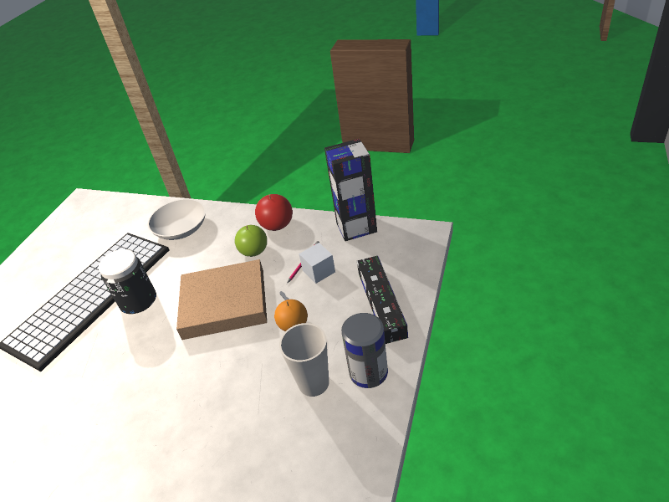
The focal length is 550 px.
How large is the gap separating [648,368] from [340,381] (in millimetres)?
1365

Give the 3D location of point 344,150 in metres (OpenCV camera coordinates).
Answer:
(0.021, -0.198, 1.088)

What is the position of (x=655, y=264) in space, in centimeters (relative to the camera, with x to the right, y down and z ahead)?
(124.3, 5.3, 214.3)

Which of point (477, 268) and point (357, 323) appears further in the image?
point (477, 268)

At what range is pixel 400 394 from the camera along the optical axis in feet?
2.962

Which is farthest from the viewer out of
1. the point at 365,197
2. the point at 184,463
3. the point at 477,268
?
the point at 477,268

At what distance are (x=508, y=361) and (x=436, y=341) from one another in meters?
0.255

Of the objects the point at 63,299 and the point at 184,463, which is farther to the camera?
the point at 63,299

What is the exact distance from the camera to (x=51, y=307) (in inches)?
44.62

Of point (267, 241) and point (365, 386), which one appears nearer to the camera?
point (365, 386)

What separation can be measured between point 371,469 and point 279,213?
1.910 feet

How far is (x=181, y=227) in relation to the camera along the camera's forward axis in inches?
51.04

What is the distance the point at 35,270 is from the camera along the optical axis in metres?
1.253

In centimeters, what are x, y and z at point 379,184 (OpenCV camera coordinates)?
(22.2, -33.0, 274.7)

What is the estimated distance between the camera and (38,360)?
103.3 cm

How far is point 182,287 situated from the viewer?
1103 millimetres

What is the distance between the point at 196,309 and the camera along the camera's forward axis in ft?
3.459

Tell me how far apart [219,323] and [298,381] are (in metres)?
0.220

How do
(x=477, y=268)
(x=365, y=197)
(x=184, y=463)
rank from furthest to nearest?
(x=477, y=268)
(x=365, y=197)
(x=184, y=463)

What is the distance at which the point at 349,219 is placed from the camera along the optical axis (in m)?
1.156

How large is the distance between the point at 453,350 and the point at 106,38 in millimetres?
1687

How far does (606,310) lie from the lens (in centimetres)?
201.3

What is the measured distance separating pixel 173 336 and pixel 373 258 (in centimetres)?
41.3
